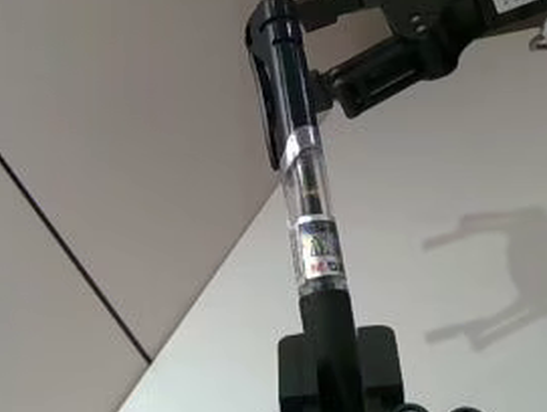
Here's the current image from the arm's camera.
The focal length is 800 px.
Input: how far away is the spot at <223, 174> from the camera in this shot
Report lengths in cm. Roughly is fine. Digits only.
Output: 69
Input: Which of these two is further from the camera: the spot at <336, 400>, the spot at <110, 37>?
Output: spot at <110, 37>
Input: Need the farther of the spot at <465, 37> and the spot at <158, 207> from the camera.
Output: spot at <158, 207>
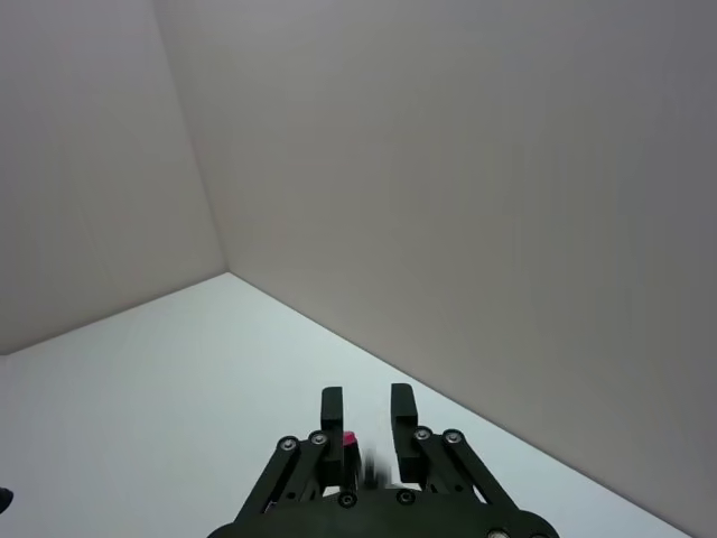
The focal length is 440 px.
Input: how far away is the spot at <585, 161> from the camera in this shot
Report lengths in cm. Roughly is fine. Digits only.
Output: 29
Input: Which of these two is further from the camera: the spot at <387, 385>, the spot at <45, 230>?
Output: spot at <45, 230>
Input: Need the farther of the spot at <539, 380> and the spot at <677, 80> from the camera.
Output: spot at <539, 380>
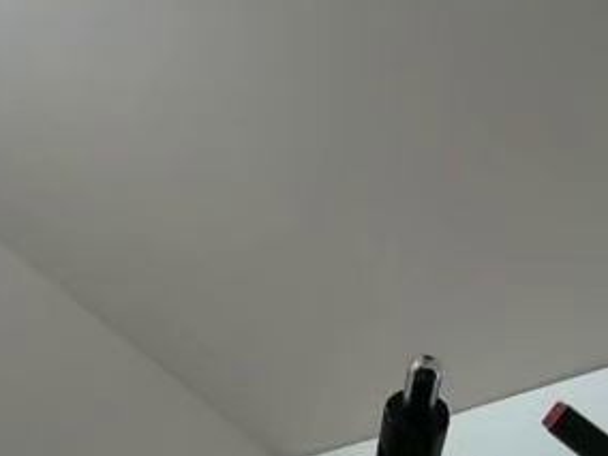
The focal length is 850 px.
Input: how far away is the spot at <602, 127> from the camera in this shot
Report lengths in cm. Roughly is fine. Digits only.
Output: 50
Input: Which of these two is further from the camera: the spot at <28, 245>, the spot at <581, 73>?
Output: spot at <28, 245>
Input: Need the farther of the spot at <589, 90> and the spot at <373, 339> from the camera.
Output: spot at <373, 339>
